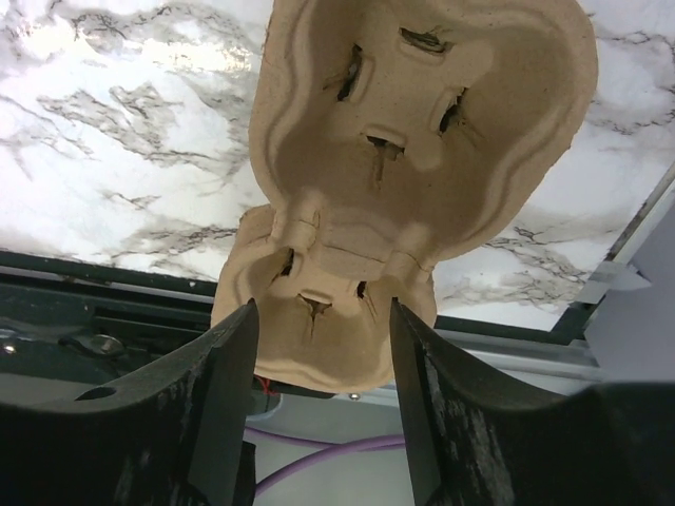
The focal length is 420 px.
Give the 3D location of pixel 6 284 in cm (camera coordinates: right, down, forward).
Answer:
(-25.4, 2.2, 31.2)

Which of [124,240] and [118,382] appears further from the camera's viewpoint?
[124,240]

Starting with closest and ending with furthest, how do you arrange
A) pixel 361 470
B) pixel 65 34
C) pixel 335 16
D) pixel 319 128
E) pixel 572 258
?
pixel 335 16
pixel 319 128
pixel 65 34
pixel 572 258
pixel 361 470

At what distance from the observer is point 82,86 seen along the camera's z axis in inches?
8.19

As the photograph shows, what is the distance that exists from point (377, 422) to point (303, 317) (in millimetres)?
207

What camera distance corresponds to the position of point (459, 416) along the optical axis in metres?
0.065

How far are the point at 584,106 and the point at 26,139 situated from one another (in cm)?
27.2

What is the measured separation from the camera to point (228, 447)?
0.108 meters

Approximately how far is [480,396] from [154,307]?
11.92 inches

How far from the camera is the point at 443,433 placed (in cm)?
7.5

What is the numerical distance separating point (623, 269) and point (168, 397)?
31.6 cm

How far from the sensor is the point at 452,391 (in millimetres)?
70

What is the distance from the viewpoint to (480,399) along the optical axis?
0.062 metres

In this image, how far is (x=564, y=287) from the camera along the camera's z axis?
0.278 meters

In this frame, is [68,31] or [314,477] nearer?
[68,31]

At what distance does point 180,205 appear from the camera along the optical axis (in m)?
0.252

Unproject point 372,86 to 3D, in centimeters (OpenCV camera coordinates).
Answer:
(1.3, -6.9, 17.0)
